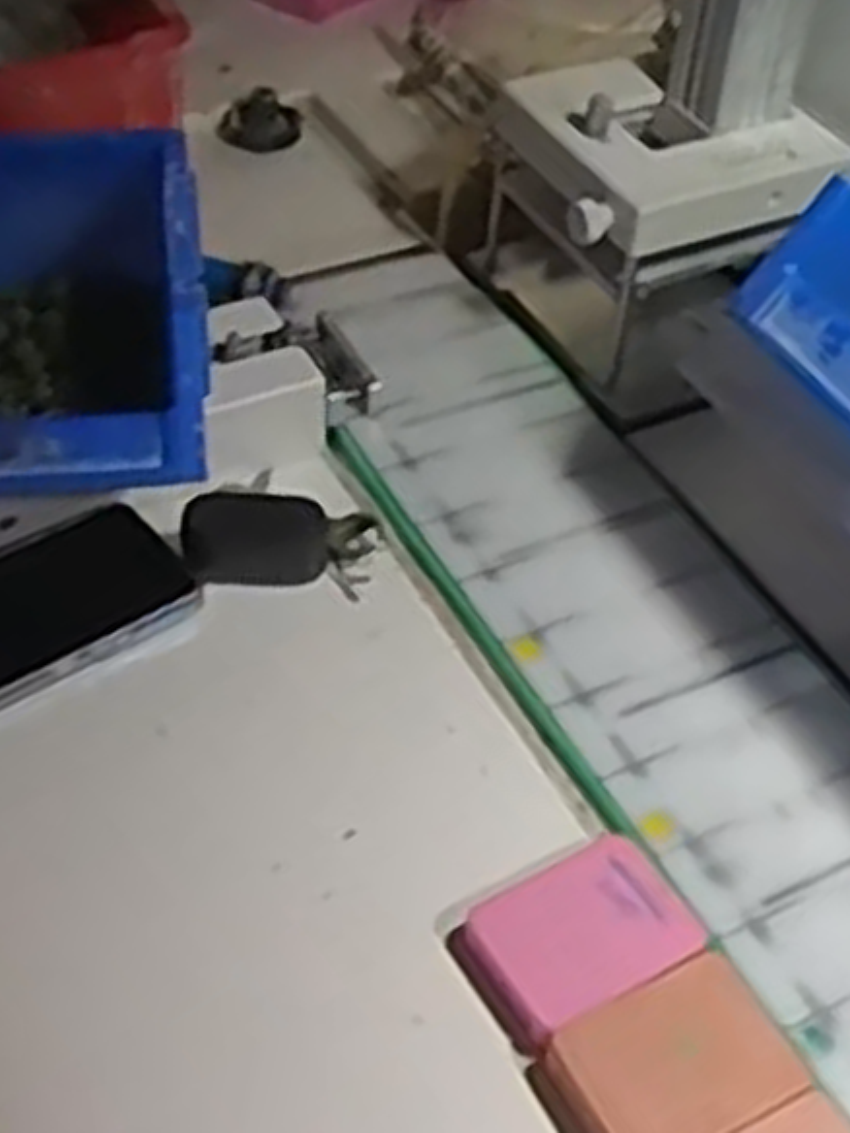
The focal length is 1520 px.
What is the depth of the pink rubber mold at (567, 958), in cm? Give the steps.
Edge pixels: (488, 998), (670, 886)
Real span ≈ 7.3 cm
Span in the image = sqrt((670 - 488)^2 + (998 - 886)^2) = 214 px
Distance from the camera = focal length * real span / span in the image = 1520 * 7.3 / 214 = 51.9 cm
